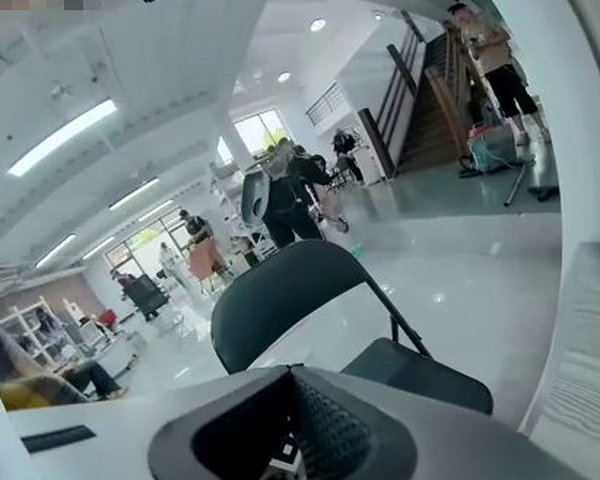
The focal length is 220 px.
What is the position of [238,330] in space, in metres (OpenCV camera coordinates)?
(-0.145, 0.214, 0.484)

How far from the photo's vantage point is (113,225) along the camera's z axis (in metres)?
3.740

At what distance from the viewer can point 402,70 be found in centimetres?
401.4

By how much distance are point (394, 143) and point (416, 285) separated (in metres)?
3.362

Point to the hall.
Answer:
(294, 191)

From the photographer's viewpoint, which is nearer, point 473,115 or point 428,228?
point 428,228

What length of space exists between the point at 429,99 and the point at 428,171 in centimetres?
203.2

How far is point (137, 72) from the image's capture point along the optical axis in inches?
66.71

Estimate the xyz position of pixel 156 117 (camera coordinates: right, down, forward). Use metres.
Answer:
(-2.035, -1.796, 2.610)

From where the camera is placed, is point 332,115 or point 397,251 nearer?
point 397,251

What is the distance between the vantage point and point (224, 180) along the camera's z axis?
368.3 cm

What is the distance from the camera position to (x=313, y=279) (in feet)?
1.833

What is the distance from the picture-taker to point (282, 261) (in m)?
0.565

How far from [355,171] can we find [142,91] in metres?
3.787

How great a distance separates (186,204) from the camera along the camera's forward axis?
4373mm

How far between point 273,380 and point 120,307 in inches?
223.79

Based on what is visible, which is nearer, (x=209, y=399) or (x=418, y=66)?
(x=209, y=399)

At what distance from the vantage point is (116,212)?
3.770 meters
